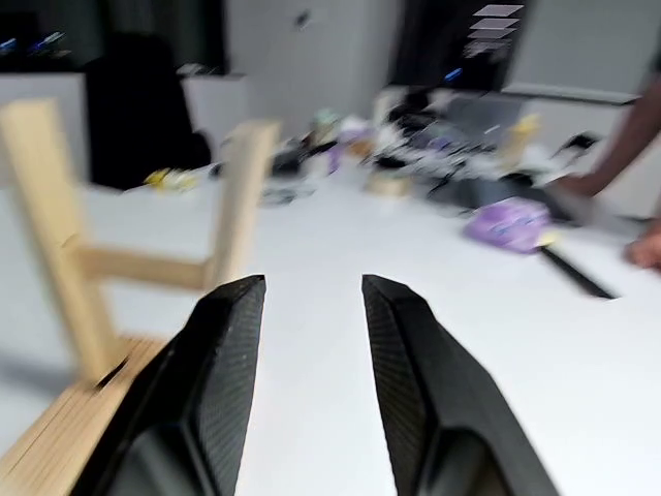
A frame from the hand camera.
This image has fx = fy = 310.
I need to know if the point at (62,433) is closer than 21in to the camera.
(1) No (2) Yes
(2)
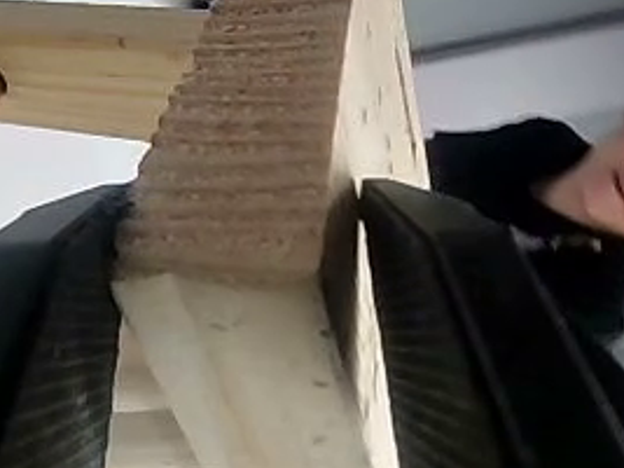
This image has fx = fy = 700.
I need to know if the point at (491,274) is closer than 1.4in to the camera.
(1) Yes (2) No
(2)
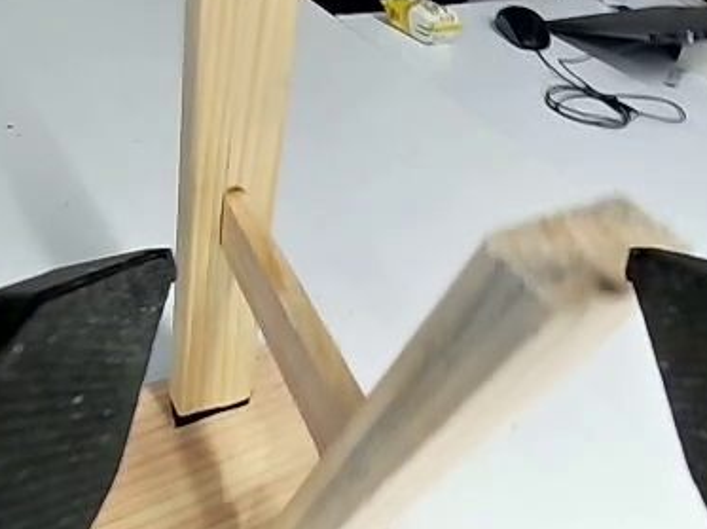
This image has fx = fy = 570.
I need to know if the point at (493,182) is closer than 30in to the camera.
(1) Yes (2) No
(1)
